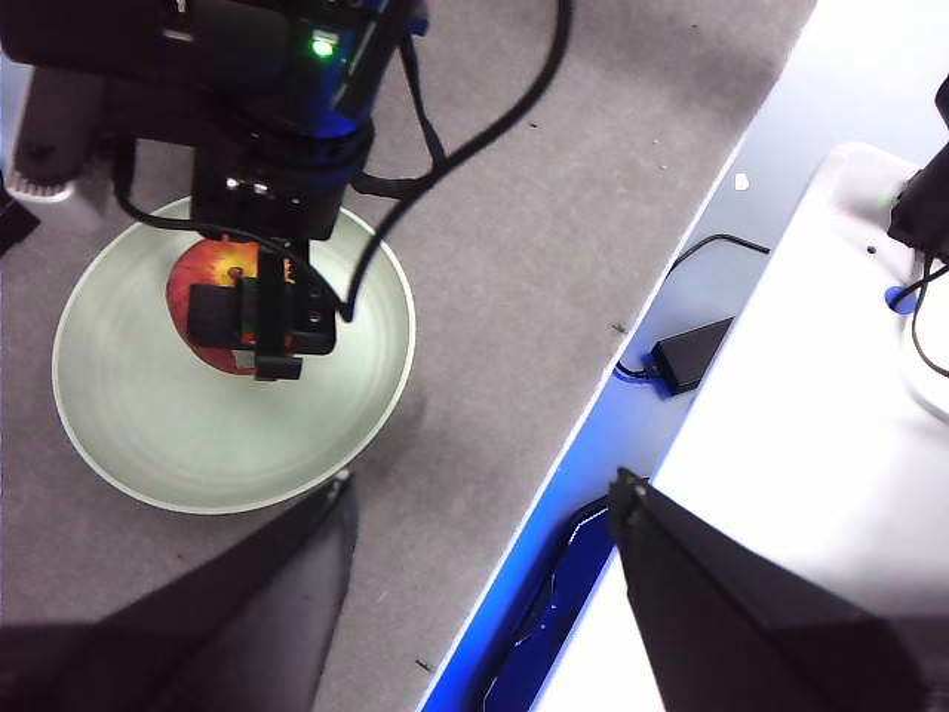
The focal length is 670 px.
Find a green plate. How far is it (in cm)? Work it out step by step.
Location: (147, 430)
Edge pixels: (52, 359), (402, 390)
Apparent size = sqrt((402 - 52)**2 + (390 - 359)**2) = 351 px
Physical size ~ 19.3 cm
Distance from the camera = focal length * physical size / apparent size = 670 * 19.3 / 351 = 36.8 cm
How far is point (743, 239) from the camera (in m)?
1.31
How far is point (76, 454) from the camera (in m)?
0.38
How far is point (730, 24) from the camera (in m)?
0.51
